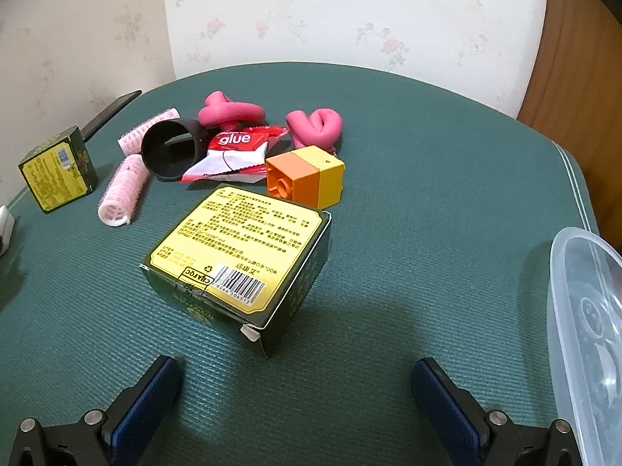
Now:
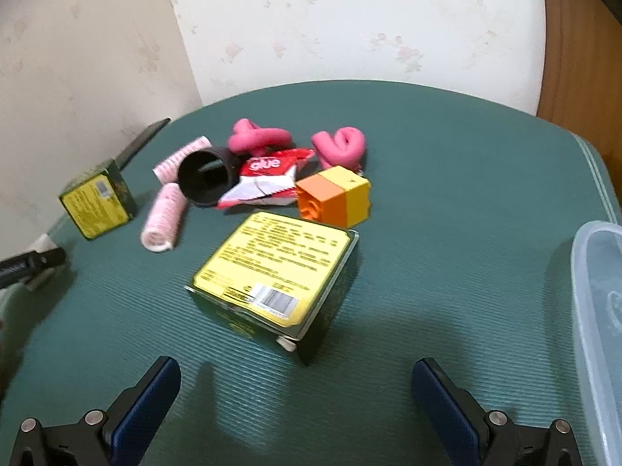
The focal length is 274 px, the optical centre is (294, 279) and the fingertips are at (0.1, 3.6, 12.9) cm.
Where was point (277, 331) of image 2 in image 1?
[239, 318]
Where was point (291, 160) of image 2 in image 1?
[263, 136]
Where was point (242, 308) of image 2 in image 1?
[202, 290]
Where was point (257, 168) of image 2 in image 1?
[226, 142]
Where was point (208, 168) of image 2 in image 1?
[175, 142]
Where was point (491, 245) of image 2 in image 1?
[467, 240]
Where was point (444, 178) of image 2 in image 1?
[421, 169]
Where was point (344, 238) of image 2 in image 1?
[316, 219]
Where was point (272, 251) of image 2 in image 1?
[237, 229]
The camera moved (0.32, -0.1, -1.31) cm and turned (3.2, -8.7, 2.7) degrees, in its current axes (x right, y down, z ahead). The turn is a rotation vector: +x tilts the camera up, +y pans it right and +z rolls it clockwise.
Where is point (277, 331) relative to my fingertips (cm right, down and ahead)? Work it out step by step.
In image 1: (239, 318)
Lens distortion: small
With the camera's turn undone = (239, 318) rotated by (-3.2, 8.7, -2.7) degrees = (283, 334)
Parallax in x = 283 − 277 = 6 px, too small to triangulate
Depth by eye ≈ 11.8 cm
Right of the camera = (x − centre x) × depth / focal length = (277 − 294) × 11.8 / 274 = -0.7 cm
Down from the camera = (y − centre y) × depth / focal length = (331 − 279) × 11.8 / 274 = 2.2 cm
From the fingertips = (right, down, depth) − fingertips = (-0.7, 2.2, 11.8) − (0.1, 3.6, 12.9) = (-0.8, -1.4, -1.1) cm
Would the fingertips close on that exact spot? maybe
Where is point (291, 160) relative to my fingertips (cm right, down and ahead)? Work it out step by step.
In image 1: (263, 136)
Lens distortion: too large to triangulate
Depth by eye ≈ 21.5 cm
Right of the camera ≈ -0.2 cm
Down from the camera ≈ -10.0 cm
From the fingertips = (right, down, depth) − fingertips = (-0.2, -10.0, 21.5) − (0.1, 3.6, 12.9) = (-0.3, -13.6, 8.6) cm
Would the fingertips close on that exact spot? no
